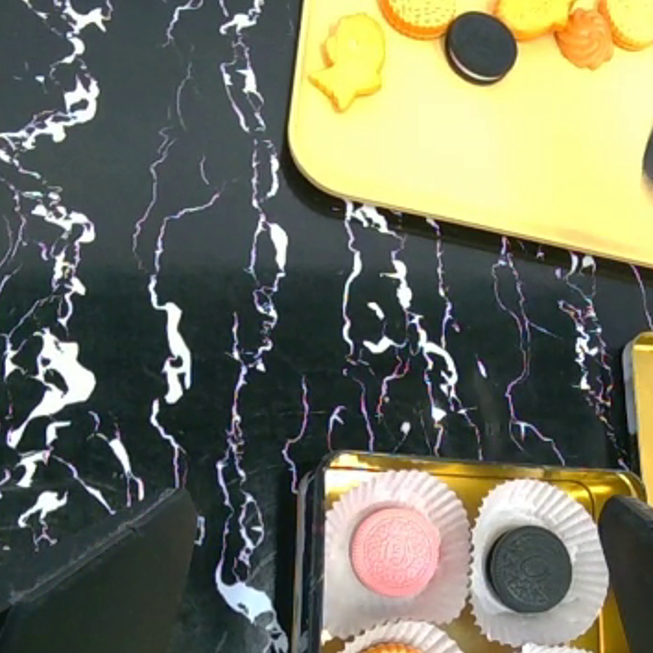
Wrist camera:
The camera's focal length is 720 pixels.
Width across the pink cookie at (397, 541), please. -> 4.4 cm
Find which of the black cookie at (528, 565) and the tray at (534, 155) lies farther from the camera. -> the tray
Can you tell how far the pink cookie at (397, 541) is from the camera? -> 36.2 cm
